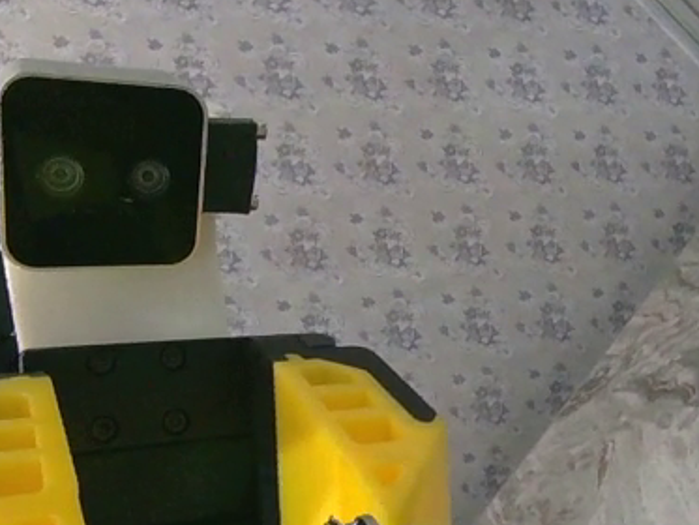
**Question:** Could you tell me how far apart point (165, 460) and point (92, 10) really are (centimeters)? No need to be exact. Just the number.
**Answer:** 65

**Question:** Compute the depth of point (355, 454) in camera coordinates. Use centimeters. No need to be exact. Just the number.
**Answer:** 12

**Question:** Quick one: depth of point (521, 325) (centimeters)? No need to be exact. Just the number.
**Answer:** 79

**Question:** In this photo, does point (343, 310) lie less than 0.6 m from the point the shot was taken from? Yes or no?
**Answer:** No

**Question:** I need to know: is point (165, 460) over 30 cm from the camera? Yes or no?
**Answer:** No

